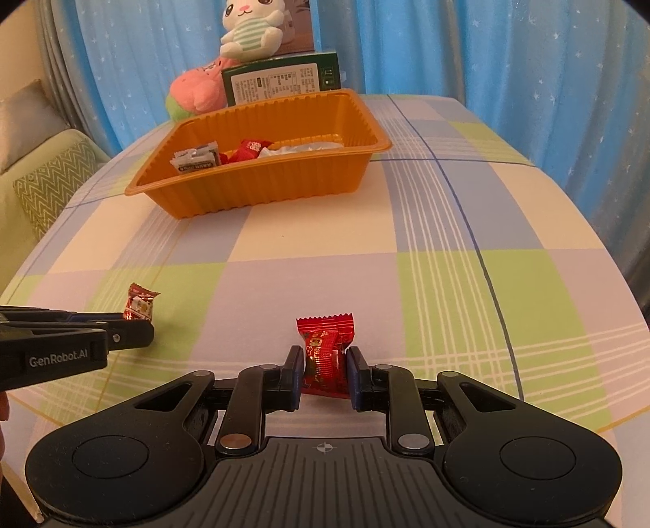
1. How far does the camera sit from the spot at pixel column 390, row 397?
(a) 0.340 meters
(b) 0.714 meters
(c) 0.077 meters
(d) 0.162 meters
c
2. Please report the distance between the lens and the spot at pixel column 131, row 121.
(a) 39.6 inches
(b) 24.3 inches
a
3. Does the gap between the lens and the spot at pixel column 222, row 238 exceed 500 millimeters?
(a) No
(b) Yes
a
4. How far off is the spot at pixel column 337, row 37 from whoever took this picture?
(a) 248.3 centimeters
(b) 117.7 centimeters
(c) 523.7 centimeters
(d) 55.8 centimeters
d
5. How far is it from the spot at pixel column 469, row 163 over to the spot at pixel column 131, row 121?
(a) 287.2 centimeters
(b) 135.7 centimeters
b
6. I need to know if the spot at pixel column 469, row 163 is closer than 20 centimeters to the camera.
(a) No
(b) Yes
a
